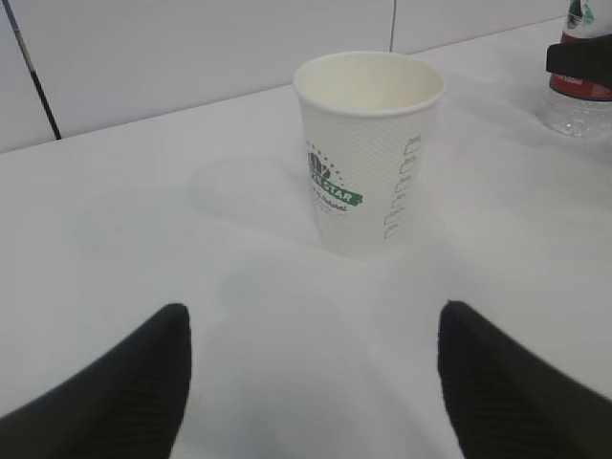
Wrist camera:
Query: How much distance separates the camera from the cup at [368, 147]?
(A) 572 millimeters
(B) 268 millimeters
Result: B
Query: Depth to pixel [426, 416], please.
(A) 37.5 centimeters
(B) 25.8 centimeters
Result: B
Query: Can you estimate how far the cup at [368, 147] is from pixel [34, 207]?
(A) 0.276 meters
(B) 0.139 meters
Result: A
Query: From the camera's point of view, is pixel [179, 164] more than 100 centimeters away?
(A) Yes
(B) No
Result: B
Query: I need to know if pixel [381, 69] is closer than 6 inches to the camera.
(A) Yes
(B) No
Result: B
